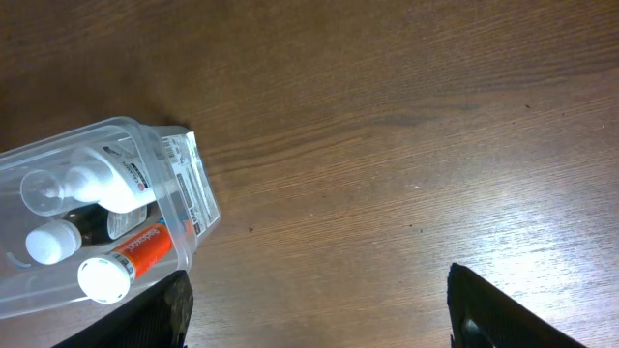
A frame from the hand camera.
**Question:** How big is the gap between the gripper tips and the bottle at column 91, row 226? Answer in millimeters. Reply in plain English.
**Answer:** The bottle at column 91, row 226 sits 248 millimeters from the gripper's fingertips.

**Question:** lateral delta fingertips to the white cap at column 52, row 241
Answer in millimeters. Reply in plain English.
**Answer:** Compared with the fingertips, the white cap at column 52, row 241 sits off to the side by 189 millimeters left.

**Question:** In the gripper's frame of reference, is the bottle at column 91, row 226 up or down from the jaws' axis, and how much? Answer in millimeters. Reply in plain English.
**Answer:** The TCP, moving up or down in the tool frame to center on the bottle at column 91, row 226, needs to go 80 millimeters down.

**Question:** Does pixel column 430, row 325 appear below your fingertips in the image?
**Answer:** Yes.

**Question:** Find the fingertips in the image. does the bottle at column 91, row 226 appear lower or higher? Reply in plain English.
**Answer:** In the image, the bottle at column 91, row 226 appears higher than the fingertips.

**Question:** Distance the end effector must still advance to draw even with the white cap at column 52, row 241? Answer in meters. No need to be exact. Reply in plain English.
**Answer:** The axial distance from the jaws to the white cap at column 52, row 241 is 0.12 meters.

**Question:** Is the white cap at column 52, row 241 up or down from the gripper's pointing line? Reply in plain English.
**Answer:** In gripper coordinates, pointing straight at the white cap at column 52, row 241 requires the gripper to move down.

